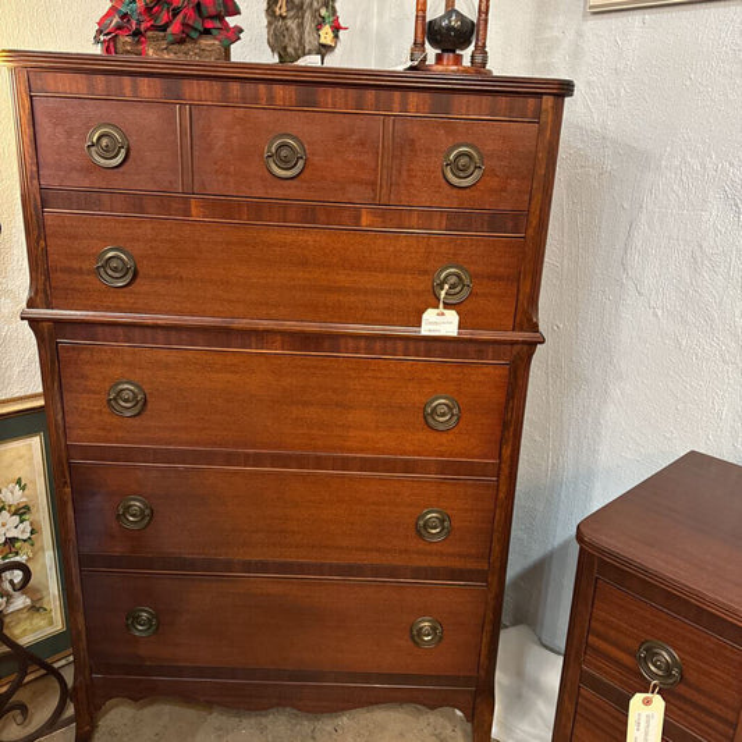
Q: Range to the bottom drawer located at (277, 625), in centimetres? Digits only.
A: 211.8
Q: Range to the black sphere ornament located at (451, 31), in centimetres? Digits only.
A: 190.2
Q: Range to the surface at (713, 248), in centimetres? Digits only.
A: 210.7
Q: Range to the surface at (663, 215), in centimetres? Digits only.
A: 218.1
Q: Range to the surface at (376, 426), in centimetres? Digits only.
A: 198.8
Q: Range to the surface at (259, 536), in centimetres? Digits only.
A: 205.8
